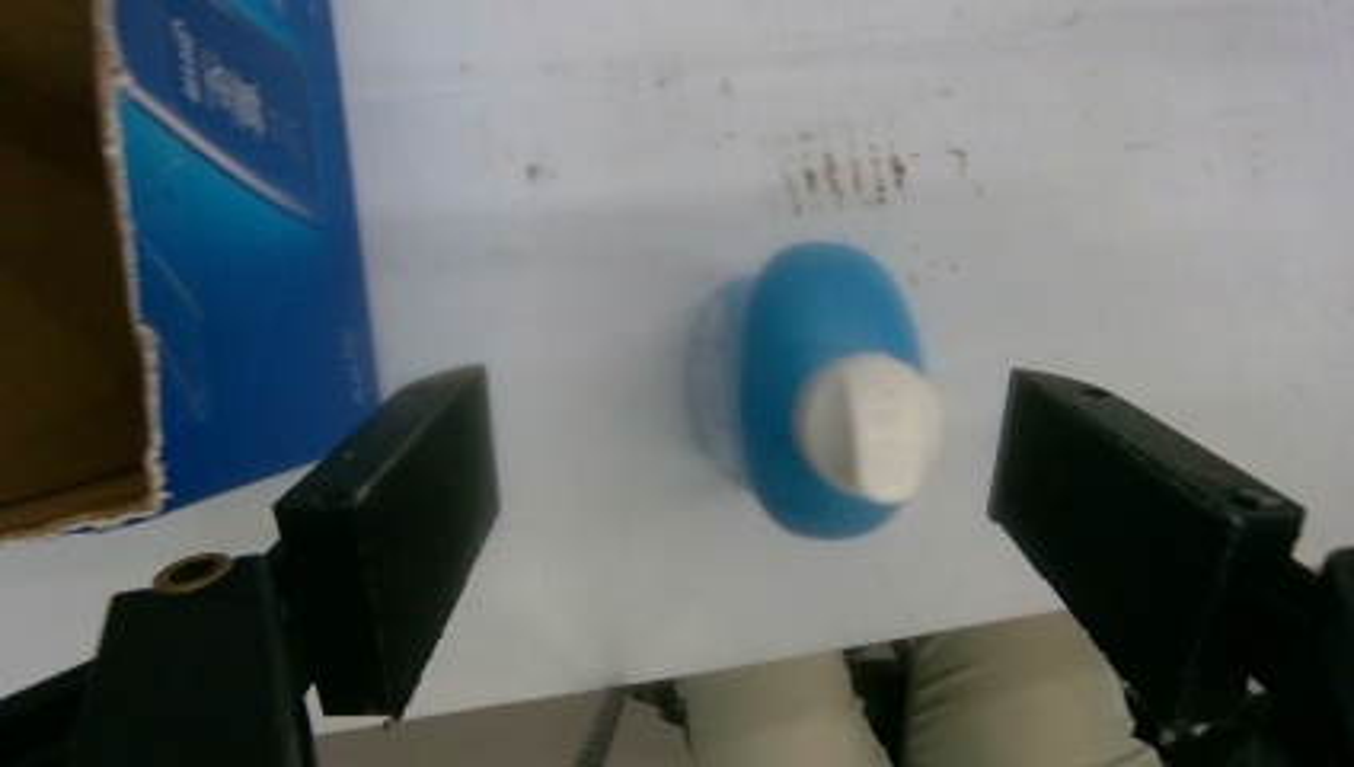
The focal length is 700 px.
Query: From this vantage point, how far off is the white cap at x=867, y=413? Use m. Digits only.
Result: 0.151
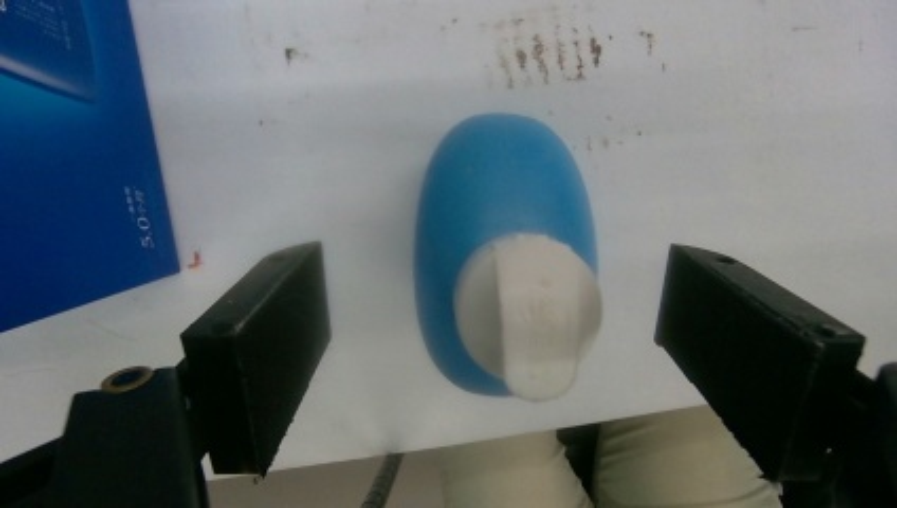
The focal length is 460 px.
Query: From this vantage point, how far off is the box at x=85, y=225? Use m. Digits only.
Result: 0.206
